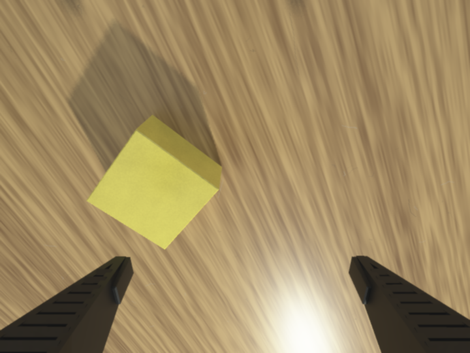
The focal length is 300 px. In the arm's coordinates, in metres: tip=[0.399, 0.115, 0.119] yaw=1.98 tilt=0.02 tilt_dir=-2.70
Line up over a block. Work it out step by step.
Block: pixel (156, 183)
Going straight down, the gripper lands at: (240, 193)
Gap right in the image: about -0.040 m
Gap up in the image: about 0.021 m
Image right, in the arm's axes = (cos(yaw), sin(yaw)) = (cos(1.98), sin(1.98)) = (-0.398, 0.917)
Image up, in the arm's axes = (-sin(yaw), cos(yaw)) = (-0.917, -0.398)
Move = gap right * image right + gap up * image up = -0.040 * (-0.398, 0.917) + 0.021 * (-0.917, -0.398) = (-0.003, -0.045) m
Target = tip + move = (0.399, 0.115) + (-0.003, -0.045) = (0.396, 0.070) m
Distance to move = sqrt((-0.003)^2 + (-0.045)^2) = 0.045 m
Lined up to begin with (within 0.02 m)? 0.045 >= 0.02, so no
